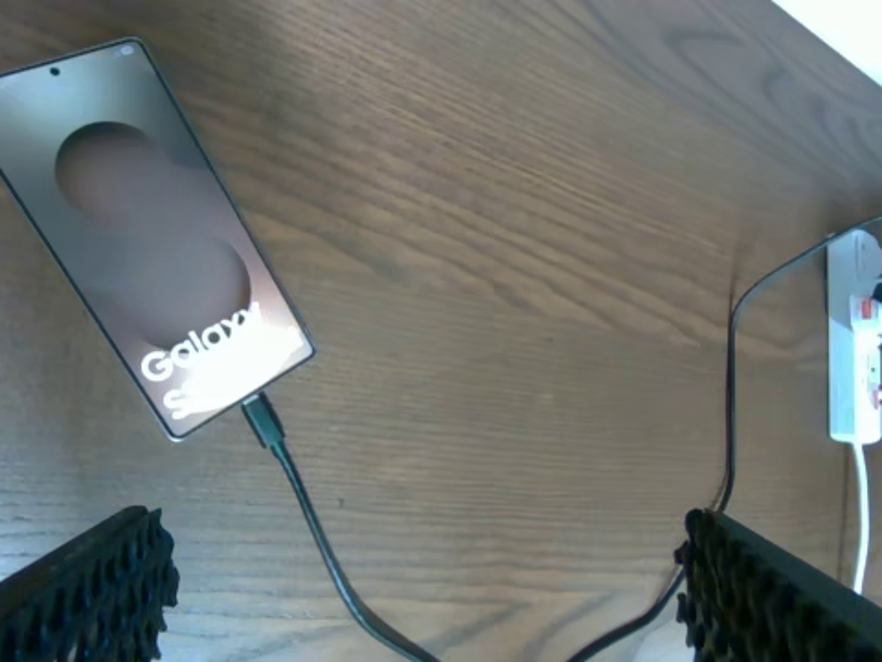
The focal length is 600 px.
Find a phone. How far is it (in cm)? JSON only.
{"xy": [78, 122], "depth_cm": 24.6}
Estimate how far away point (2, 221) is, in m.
0.237
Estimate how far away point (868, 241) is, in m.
0.589
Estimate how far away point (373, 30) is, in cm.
33.8
